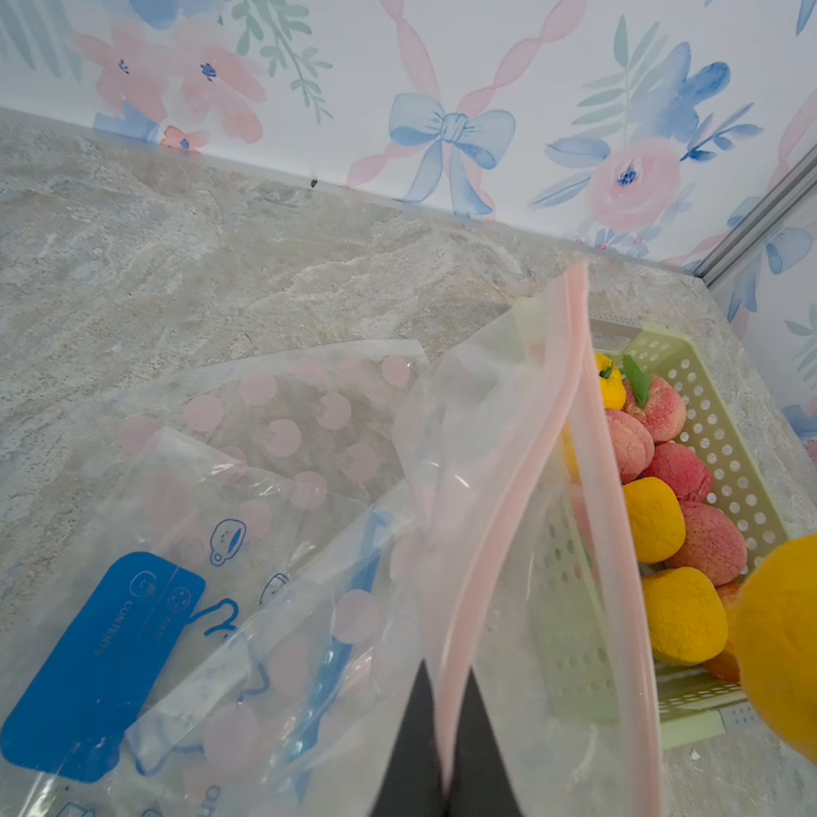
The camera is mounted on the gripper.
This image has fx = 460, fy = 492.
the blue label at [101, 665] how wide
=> 4.8 centimetres wide.
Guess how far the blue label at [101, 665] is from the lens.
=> I'd say 22.3 centimetres.
